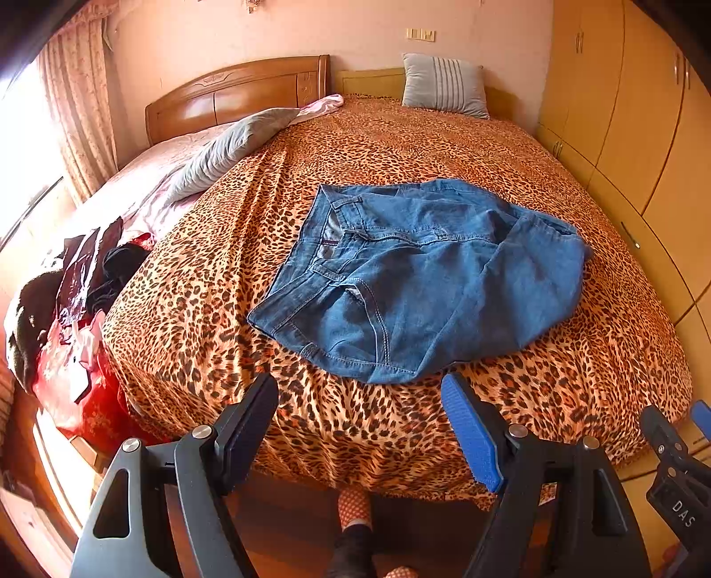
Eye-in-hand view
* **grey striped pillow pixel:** (442,85)
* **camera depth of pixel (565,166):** 108 cm
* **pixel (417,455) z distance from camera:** 27 cm
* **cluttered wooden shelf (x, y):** not found
